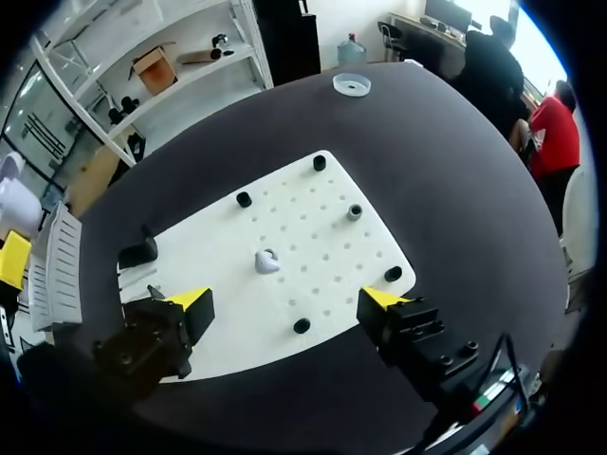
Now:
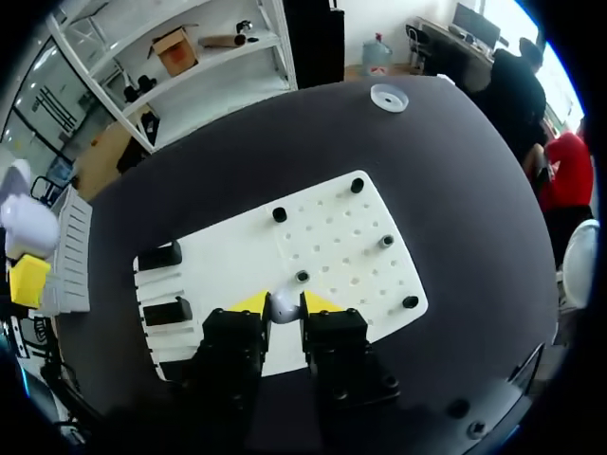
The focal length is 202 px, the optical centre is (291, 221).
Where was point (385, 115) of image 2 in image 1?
[349, 100]
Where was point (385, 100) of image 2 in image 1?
[348, 87]
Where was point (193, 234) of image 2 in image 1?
[167, 230]
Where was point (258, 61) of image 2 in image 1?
[235, 73]
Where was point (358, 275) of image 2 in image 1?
[330, 250]
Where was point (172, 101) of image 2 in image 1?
[155, 121]
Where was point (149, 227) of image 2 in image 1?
[130, 231]
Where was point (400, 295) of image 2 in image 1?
[380, 267]
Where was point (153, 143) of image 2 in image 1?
[138, 161]
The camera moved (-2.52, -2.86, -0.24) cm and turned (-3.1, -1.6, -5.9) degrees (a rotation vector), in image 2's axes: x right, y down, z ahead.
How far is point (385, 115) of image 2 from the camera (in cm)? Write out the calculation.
Match in image 1: (349, 100)
Lens distortion: too large to triangulate
Depth by eye ≈ 23.6 cm
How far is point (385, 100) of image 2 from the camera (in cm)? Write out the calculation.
Match in image 1: (348, 87)
Lens distortion: too large to triangulate
Depth by eye ≈ 24.5 cm
